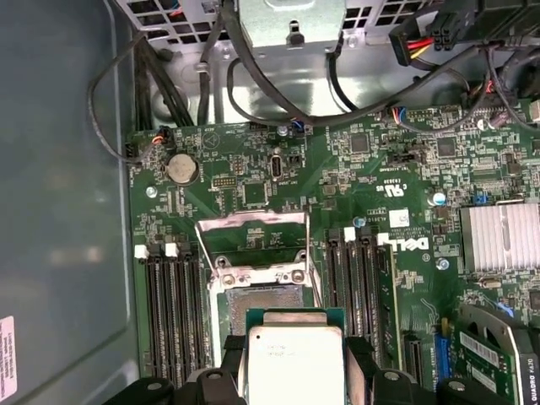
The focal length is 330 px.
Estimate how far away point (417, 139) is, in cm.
22.6
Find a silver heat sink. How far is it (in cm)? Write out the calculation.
Position in the image: (499, 235)
Opposite edges: (499, 206), (503, 270)
Apparent size = sqrt((503 - 499)^2 + (270 - 206)^2) = 64 px
Real size ≈ 4.2 cm
Depth = focal length * real size / apparent size = 330 * 4.2 / 64 = 21.7 cm
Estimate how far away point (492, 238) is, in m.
0.214
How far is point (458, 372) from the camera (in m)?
0.198
